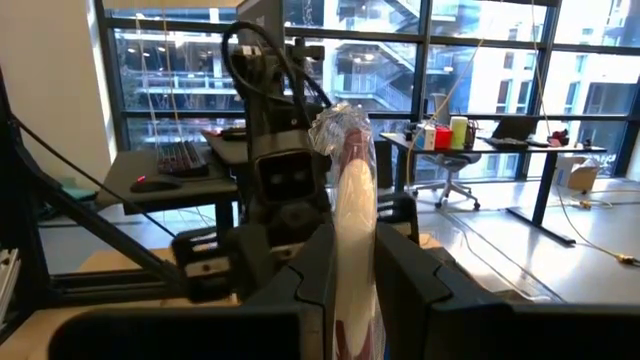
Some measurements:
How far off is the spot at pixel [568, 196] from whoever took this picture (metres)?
Approximately 3.825 m.
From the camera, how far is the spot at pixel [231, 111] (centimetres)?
Approximately 326.7 cm.
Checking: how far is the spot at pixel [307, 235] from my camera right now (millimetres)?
Approximately 242 mm.
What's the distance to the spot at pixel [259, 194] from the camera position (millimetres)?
Approximately 243 mm.
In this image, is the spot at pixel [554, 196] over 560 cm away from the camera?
No.
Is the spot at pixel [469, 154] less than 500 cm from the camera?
Yes.
